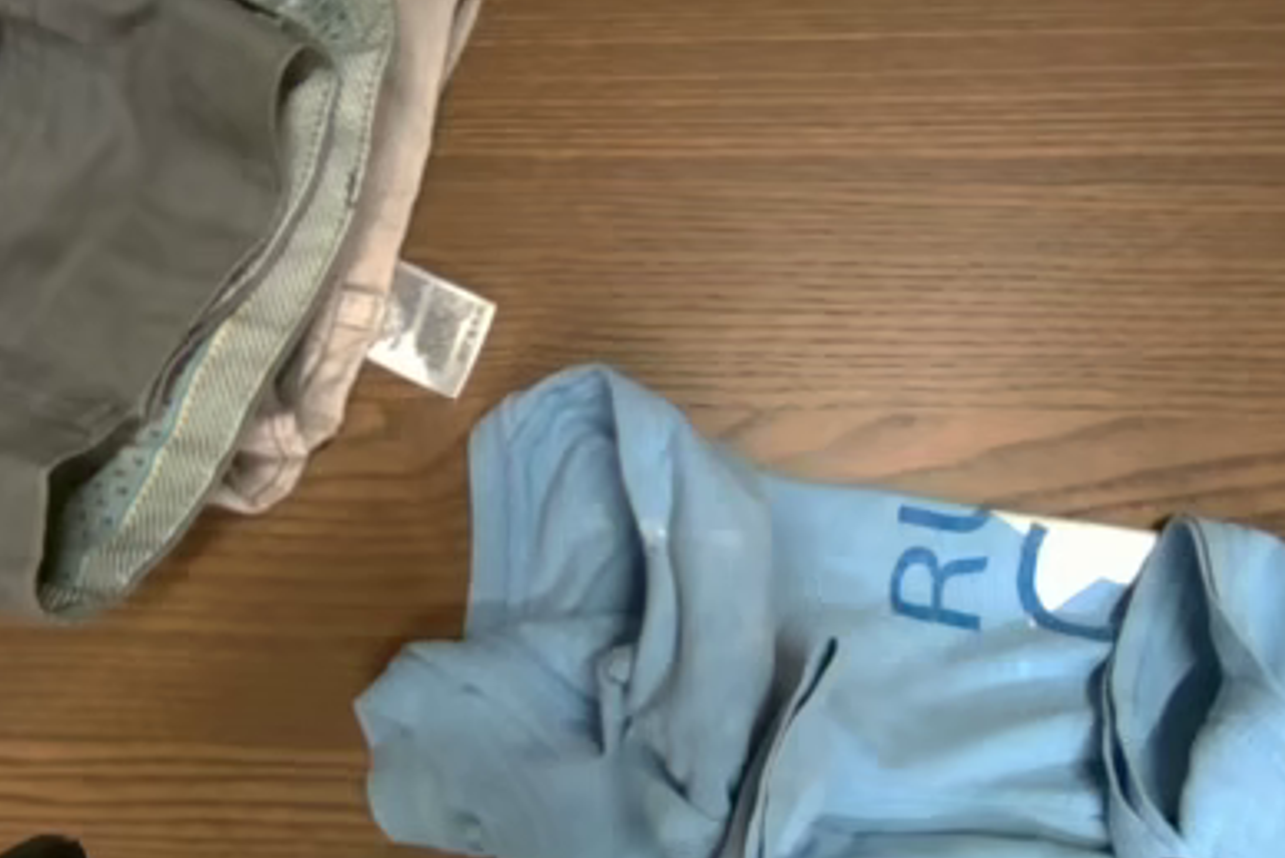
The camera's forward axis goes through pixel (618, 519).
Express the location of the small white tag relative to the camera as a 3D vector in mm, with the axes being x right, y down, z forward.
-63, -70, 379
